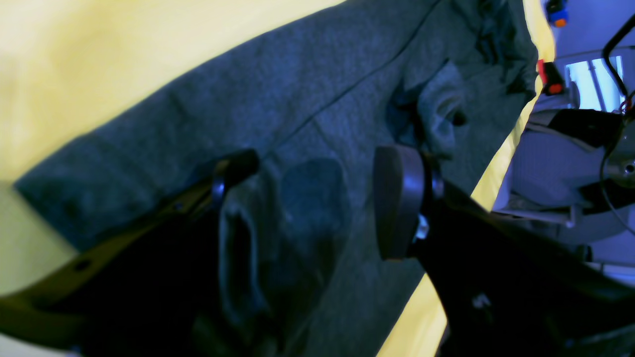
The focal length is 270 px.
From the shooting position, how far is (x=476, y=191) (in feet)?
1.117

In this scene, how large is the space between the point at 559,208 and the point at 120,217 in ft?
6.176

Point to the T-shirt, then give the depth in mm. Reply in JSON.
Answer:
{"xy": [307, 113], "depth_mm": 129}

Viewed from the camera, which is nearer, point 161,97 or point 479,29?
point 161,97

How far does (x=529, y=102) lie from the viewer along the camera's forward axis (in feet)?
1.623

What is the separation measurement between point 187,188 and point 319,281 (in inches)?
3.11

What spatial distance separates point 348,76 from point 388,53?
0.041m

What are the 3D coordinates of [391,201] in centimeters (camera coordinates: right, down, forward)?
(2.3, 0.7, 8.9)

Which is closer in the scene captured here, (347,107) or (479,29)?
(347,107)

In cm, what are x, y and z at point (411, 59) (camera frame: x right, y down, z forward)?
(6.2, -8.4, 18.7)

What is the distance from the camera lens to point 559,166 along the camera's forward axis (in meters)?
1.440

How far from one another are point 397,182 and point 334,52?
8.4cm

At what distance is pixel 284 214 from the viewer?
0.123m

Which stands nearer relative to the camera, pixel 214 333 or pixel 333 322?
pixel 214 333

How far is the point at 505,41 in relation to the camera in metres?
0.342

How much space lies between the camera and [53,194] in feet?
0.239

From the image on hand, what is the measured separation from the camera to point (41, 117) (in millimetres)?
74

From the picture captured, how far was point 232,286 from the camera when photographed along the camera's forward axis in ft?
0.318
